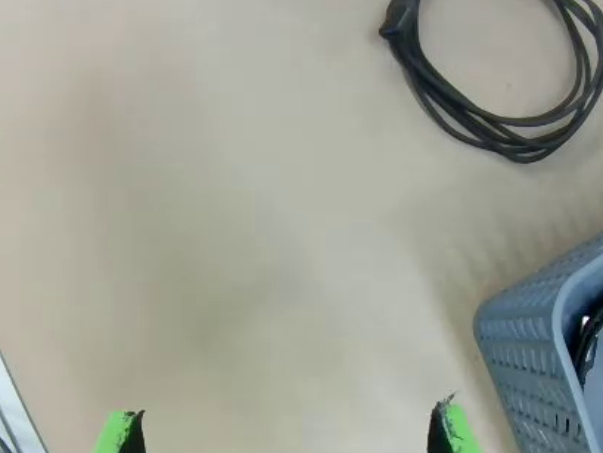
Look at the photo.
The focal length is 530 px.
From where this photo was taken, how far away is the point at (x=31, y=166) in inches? 12.9
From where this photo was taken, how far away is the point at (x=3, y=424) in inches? 16.7
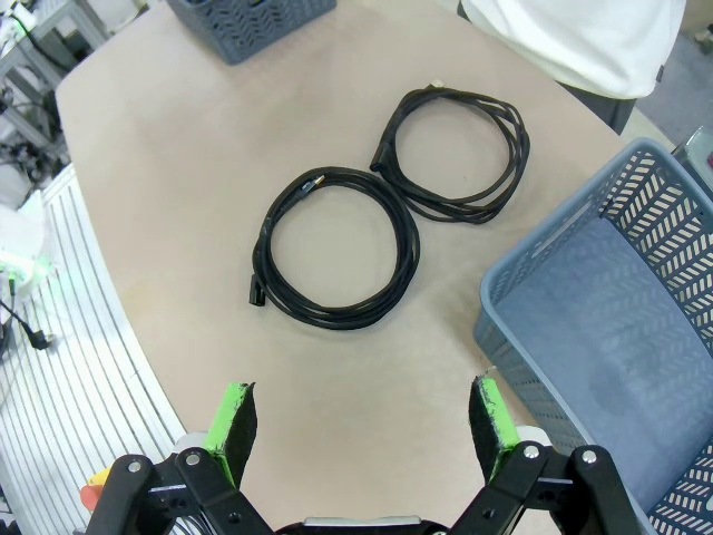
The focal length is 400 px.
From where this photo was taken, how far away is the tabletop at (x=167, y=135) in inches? 19.5
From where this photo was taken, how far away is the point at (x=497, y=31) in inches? 18.1
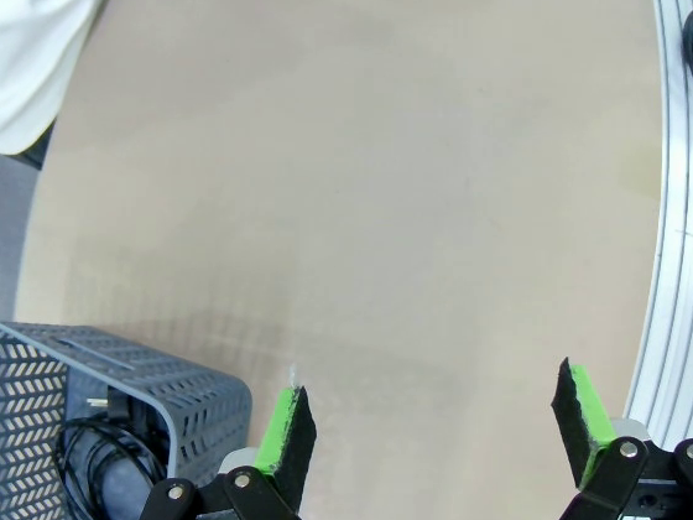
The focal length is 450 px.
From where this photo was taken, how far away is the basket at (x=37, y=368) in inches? 13.4
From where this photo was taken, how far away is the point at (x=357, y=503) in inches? 12.6
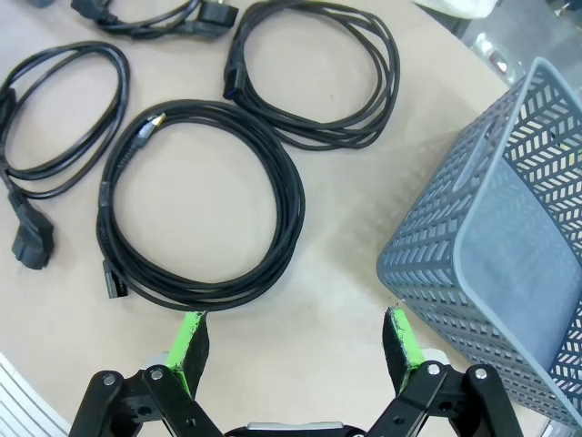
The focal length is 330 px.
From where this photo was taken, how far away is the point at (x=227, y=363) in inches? 9.5
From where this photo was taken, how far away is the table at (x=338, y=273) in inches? 10.4
